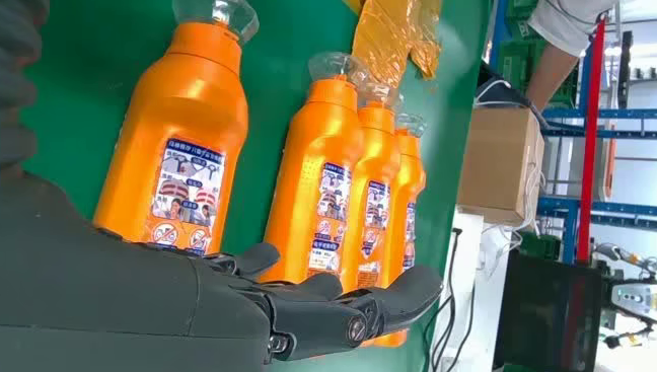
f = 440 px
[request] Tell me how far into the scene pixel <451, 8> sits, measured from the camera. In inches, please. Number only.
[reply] 30.3
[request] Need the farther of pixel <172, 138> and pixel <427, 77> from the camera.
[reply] pixel <427, 77>
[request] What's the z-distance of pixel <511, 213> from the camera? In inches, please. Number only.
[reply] 33.6
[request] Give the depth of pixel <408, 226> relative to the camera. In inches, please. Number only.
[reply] 21.9
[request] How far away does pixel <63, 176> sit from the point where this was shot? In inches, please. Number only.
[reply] 10.7
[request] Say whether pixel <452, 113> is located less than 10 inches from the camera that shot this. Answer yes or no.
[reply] No
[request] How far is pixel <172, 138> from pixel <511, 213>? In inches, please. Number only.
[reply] 29.4
